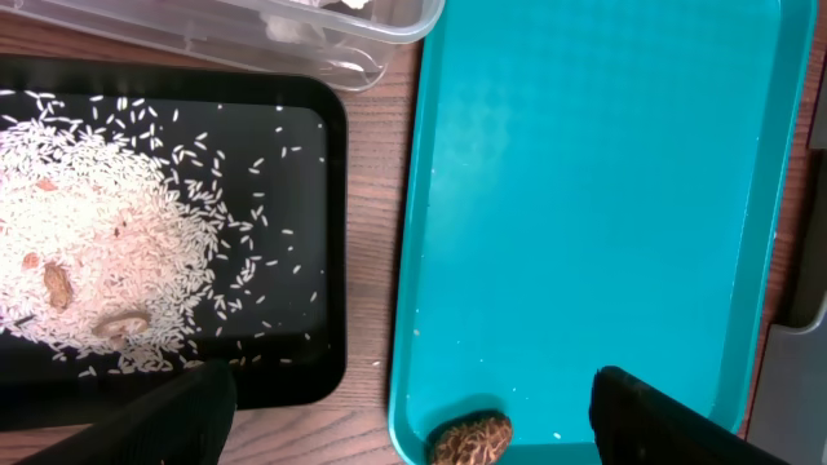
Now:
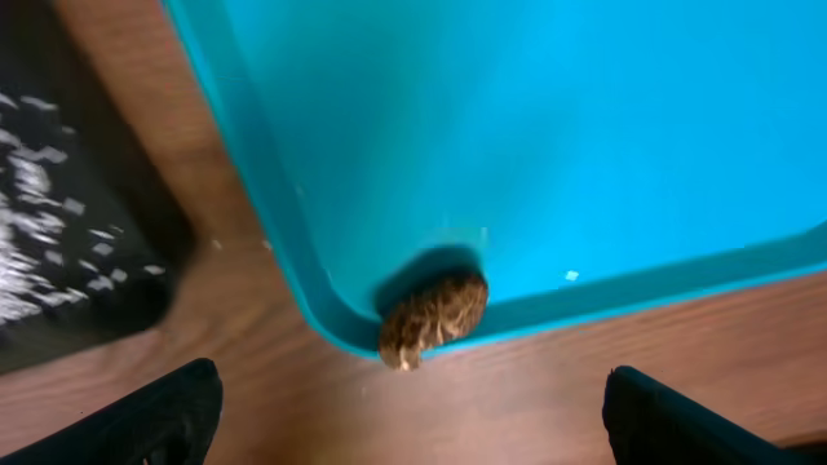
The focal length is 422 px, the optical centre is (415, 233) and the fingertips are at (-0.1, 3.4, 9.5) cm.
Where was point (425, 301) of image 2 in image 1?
[476, 430]
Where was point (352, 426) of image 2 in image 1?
out of view
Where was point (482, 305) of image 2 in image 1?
[507, 443]
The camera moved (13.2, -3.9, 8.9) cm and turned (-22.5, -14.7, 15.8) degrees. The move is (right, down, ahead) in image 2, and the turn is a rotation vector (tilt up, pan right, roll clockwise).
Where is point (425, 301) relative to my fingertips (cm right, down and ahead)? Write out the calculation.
Match in image 1: (476, 430)
Lens distortion: small
Without the rotation = (476, 430) rotated by (22.5, 14.7, -15.8) degrees = (612, 223)
Shift in x = 612 - 425 = 187 px
Pixels from centre = 612 - 415 = 197 px
Depth = (focal length * move right - pixels from centre * move ahead) / shift = (422 * 13.2 - 197 * 8.9) / 187 = (5570.4 - 1753.3) / 187 = 3817.1 / 187 = 20.4 cm
Right of the camera = (x - centre x) * depth / focal length = (425 - 415) * 20.4 / 422 = 0.5 cm
Down from the camera = (y - centre y) * depth / focal length = (301 - 233) * 20.4 / 422 = 3.3 cm
Offset = (right, down, depth) - fingertips = (0.5, 3.3, 20.4) - (-0.1, 3.4, 9.5) = (0.6, -0.1, 10.9) cm
Is that point where the fingertips would close? no
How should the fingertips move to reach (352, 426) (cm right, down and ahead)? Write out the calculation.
Match in image 1: out of view, so can't triangulate
Estimated depth ~ 27.2 cm
Right of the camera ~ -4.1 cm
Down from the camera ~ 12.6 cm
Offset = (right, down, depth) - fingertips = (-4.1, 12.6, 27.2) - (-0.1, 3.4, 9.5) = (-4.0, 9.2, 17.7) cm
Is that point where the fingertips would close? no
